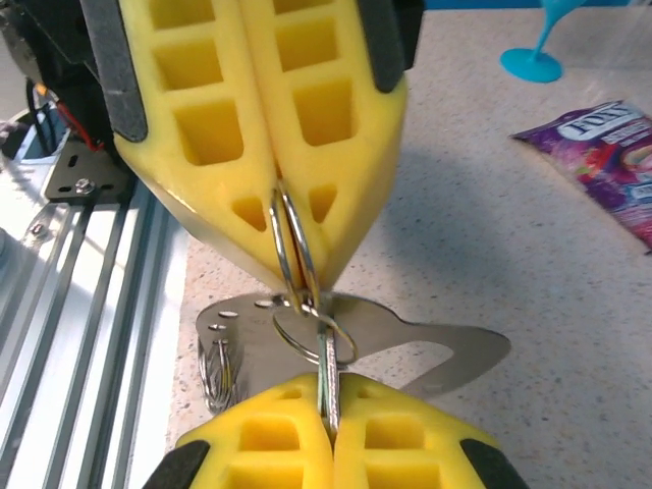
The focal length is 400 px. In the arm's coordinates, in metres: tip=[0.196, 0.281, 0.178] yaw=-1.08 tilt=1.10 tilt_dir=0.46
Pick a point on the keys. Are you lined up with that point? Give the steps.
Keys: pixel (429, 351)
Where the gripper would land, going straight down: (315, 483)
Offset right in the image ~ 0.077 m
Offset up in the image ~ 0.079 m
Image right, in the arm's axes = (cos(yaw), sin(yaw)) = (cos(-1.08), sin(-1.08)) = (0.471, -0.882)
Image up, in the arm's axes = (-sin(yaw), cos(yaw)) = (0.882, 0.471)
Move = offset right * image right + offset up * image up = 0.077 * (0.471, -0.882) + 0.079 * (0.882, 0.471) = (0.106, -0.031) m
Goal = tip + move = (0.196, 0.281) + (0.106, -0.031) = (0.302, 0.250) m
Length of the move = sqrt(0.106**2 + (-0.031)**2) = 0.110 m
Lined up (within 0.02 m)? 0.110 >= 0.02, so no
